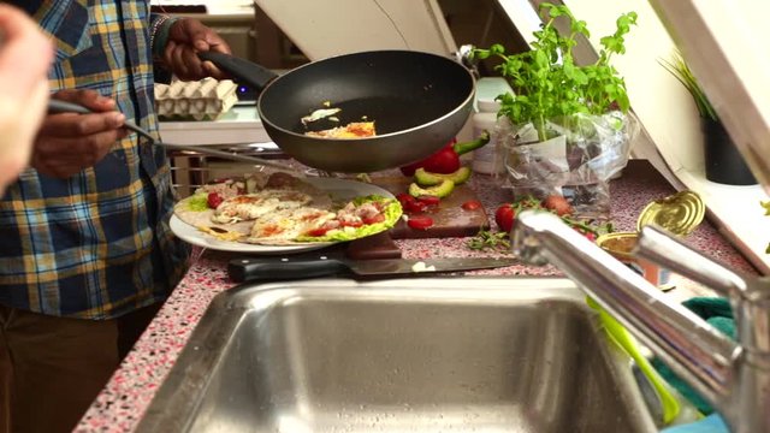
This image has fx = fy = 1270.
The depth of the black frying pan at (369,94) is 171 cm.
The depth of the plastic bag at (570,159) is 164 cm.
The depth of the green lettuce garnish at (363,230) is 151 cm.
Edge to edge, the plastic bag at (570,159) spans 16 cm.
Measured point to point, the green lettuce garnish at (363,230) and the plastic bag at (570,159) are 31 cm apart.
